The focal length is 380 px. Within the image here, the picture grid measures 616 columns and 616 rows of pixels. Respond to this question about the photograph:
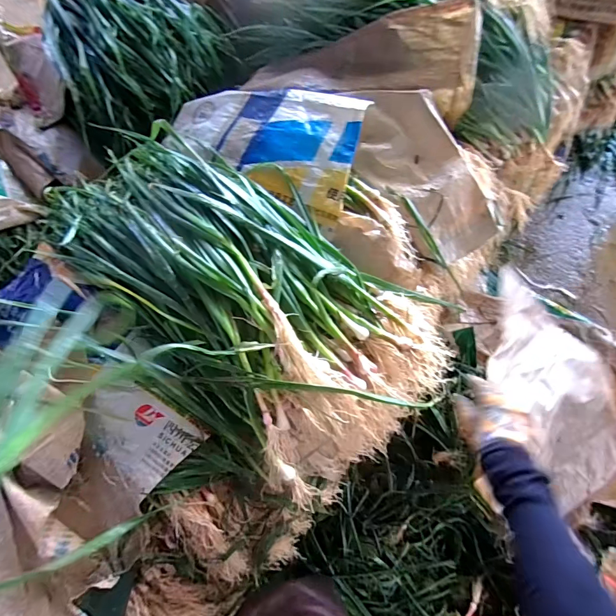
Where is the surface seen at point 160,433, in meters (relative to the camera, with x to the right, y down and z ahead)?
(-0.218, 0.185, 0.555)

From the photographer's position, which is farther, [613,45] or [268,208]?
[613,45]

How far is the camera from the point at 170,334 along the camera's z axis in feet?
1.92

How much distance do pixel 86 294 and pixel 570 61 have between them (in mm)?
1153

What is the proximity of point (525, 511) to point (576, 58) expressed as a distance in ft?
3.43

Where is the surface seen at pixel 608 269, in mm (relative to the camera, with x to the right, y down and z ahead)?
(1178, -151, 1472)

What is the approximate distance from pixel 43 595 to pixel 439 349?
67.5cm

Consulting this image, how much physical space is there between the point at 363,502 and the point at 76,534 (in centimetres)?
67.8

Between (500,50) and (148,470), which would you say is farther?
(500,50)

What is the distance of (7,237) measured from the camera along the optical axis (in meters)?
0.88

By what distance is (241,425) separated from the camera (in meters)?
0.57

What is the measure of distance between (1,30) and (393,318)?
1360 millimetres

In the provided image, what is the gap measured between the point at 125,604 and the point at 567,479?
1092 mm

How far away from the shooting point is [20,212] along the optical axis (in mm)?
899

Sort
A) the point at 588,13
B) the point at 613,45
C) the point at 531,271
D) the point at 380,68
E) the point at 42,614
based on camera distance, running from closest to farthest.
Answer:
the point at 42,614, the point at 380,68, the point at 588,13, the point at 613,45, the point at 531,271

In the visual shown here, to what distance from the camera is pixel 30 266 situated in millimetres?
721

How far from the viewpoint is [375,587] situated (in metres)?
0.95

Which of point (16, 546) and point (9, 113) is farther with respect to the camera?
point (9, 113)

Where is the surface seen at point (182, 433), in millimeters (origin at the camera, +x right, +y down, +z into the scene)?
(-186, 185, 556)

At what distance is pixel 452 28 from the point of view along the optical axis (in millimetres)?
710

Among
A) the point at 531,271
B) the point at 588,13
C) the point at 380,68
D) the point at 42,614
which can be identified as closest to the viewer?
the point at 42,614

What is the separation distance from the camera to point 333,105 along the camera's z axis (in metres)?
0.70

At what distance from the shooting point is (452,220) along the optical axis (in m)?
0.71
